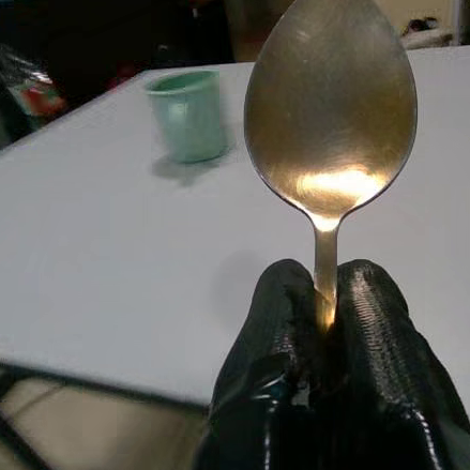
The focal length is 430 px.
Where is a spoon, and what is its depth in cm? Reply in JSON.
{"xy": [331, 119], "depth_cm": 11.2}
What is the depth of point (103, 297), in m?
0.311
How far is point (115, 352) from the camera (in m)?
0.267
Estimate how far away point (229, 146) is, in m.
0.488
